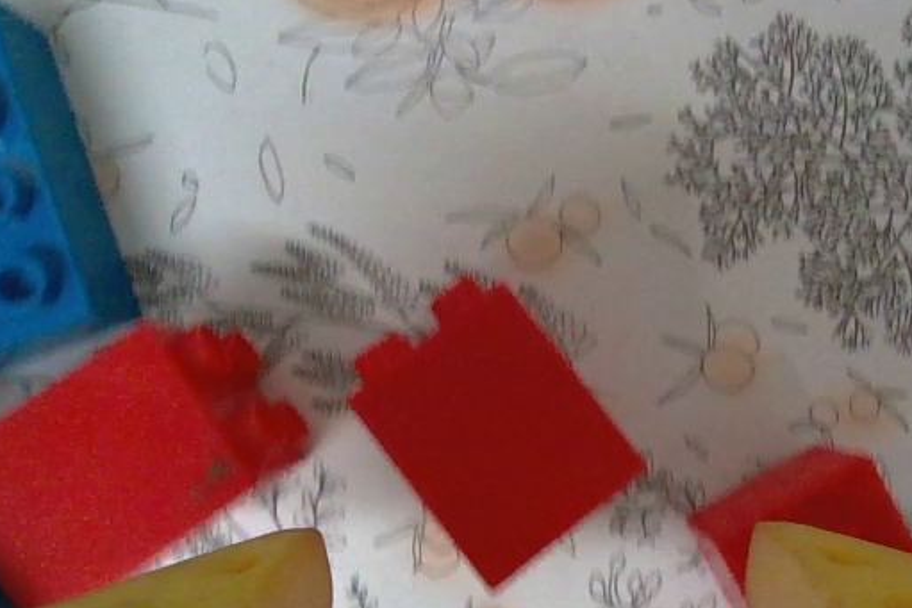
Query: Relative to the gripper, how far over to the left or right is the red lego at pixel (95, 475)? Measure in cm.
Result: That's 6.7 centimetres left.
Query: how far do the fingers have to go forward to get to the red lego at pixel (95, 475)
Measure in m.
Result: 0.014 metres or so.
